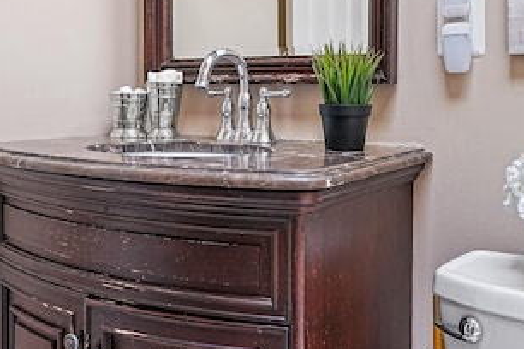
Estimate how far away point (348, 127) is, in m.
1.094
